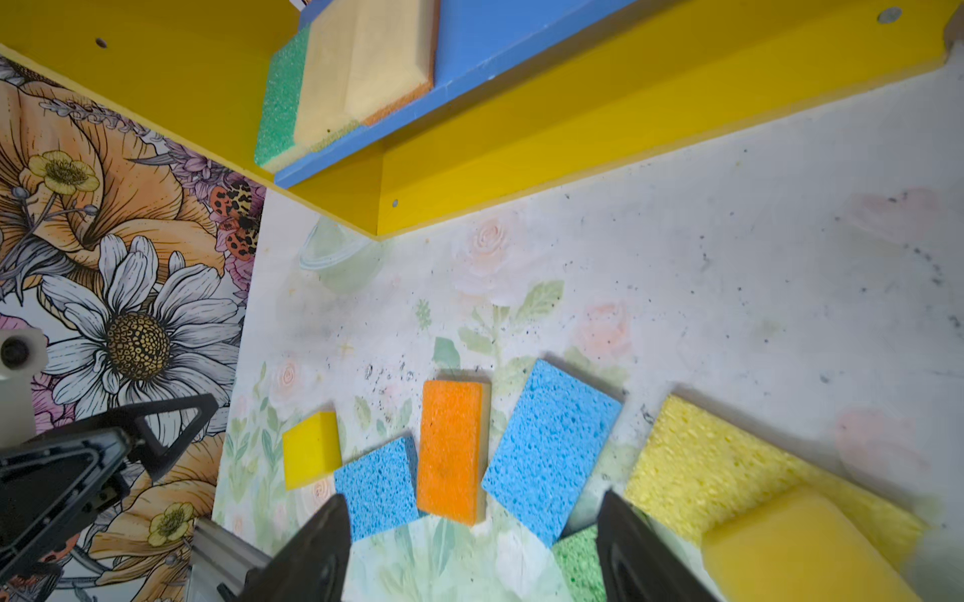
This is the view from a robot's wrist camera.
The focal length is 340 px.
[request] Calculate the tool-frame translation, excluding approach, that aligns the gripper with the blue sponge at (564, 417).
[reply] right: 7.6 cm, down: 10.1 cm
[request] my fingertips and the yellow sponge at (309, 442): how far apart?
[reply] about 39.7 cm
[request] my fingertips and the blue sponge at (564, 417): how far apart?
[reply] about 19.3 cm
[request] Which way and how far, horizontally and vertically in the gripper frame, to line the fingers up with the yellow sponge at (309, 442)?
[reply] left: 20.0 cm, down: 23.2 cm
